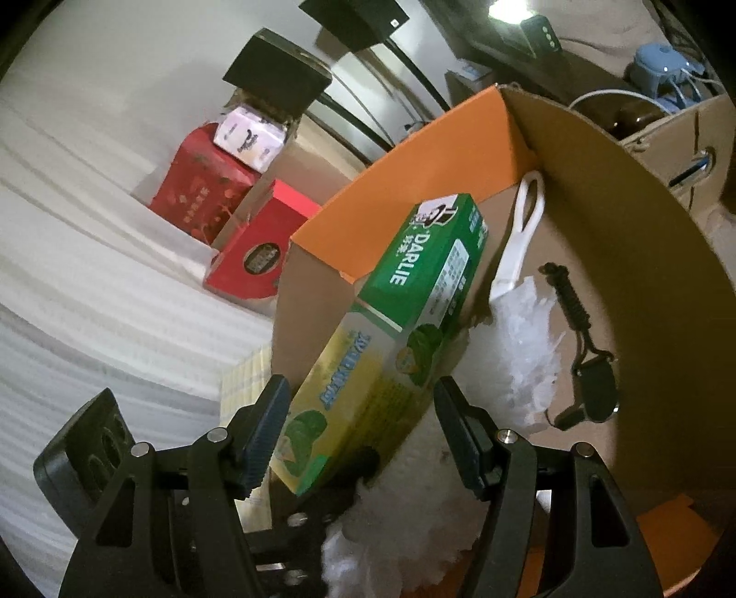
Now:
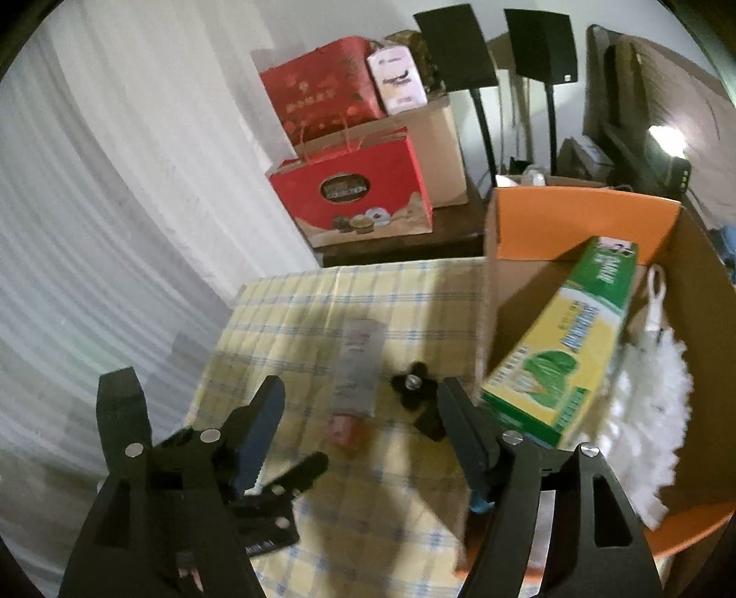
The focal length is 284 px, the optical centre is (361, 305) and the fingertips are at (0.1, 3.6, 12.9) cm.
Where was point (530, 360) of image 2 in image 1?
[290, 424]
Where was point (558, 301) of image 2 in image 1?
[335, 337]
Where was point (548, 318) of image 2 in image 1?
[319, 365]
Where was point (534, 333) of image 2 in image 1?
[302, 389]
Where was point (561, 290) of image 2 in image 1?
[344, 318]
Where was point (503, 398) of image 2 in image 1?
[273, 469]
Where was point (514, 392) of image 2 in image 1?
[277, 461]
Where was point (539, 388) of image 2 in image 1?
[292, 456]
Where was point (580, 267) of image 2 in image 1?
[377, 270]
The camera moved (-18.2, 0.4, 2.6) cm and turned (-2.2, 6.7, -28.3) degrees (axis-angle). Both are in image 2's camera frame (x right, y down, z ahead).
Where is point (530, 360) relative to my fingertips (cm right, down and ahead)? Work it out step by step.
Match in image 1: (290, 424)
Lens distortion: too large to triangulate
Depth ≈ 13.7 cm
Right of the camera ≈ 9.5 cm
Down from the camera ≈ 3.1 cm
Offset = (right, down, depth) - fingertips = (9.5, 3.1, 13.7) - (0.1, 3.6, 12.9) = (9.4, -0.5, 0.8) cm
If I closed now, would that point be between the fingertips? no
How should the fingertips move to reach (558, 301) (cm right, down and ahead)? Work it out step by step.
Match in image 1: (335, 337)
Lens distortion: too large to triangulate
Depth ≈ 16.4 cm
Right of the camera ≈ 13.8 cm
Down from the camera ≈ -0.3 cm
Offset = (right, down, depth) - fingertips = (13.8, -0.3, 16.4) - (0.1, 3.6, 12.9) = (13.7, -3.9, 3.5) cm
If I closed now, would that point be between the fingertips? no
